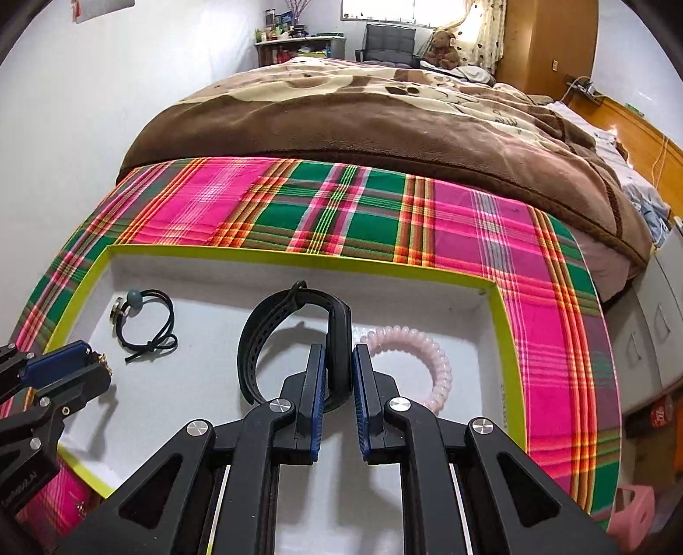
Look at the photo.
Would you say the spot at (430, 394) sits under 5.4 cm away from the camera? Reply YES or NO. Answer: NO
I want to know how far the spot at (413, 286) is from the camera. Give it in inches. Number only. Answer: 5.7
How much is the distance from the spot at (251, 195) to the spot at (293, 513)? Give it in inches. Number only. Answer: 9.7
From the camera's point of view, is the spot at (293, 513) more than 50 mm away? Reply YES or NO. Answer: YES
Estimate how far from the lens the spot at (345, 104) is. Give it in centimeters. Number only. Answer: 58.3
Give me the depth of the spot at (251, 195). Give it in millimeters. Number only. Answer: 237
